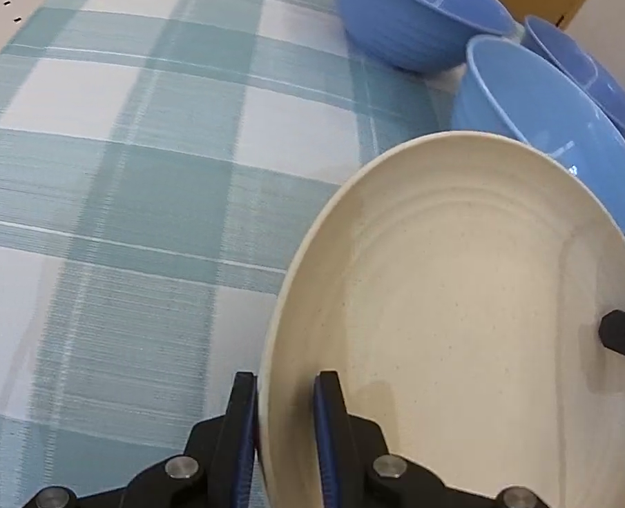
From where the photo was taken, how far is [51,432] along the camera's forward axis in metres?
0.15

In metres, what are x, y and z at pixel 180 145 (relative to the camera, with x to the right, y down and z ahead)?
(-0.084, -0.071, 0.258)

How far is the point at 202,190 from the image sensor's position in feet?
0.81

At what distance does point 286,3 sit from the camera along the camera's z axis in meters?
0.41

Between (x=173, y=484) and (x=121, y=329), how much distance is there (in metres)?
0.14

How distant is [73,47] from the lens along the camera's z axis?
279mm

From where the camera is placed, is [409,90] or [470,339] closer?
[470,339]

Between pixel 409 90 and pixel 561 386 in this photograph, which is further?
pixel 409 90

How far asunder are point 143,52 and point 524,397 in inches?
13.94

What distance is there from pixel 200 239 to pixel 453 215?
13.3 cm

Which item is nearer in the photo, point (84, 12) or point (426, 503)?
point (426, 503)

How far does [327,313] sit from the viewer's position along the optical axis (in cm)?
14.6

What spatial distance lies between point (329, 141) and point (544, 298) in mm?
185

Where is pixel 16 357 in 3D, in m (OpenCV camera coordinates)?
(-0.140, 0.048, 0.162)

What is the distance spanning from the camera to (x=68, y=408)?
0.526 ft

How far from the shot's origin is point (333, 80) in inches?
13.81

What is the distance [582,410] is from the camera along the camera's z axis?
0.18 meters

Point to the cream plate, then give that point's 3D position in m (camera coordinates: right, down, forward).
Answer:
(464,340), at (0.068, 0.038, 0.177)
